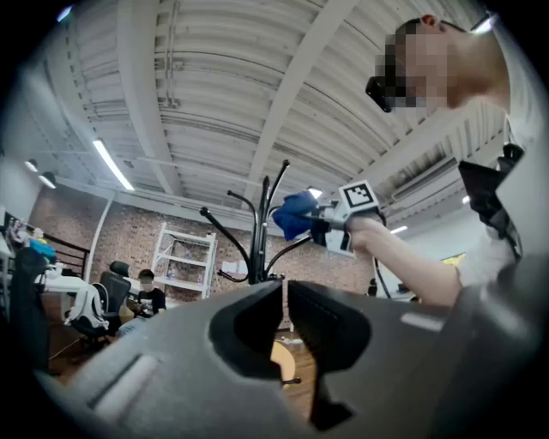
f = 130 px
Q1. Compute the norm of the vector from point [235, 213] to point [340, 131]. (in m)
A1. 2.20 m

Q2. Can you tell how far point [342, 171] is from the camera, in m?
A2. 1.82 m

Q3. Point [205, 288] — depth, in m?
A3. 1.66 m

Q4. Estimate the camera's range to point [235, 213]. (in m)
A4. 2.50 m

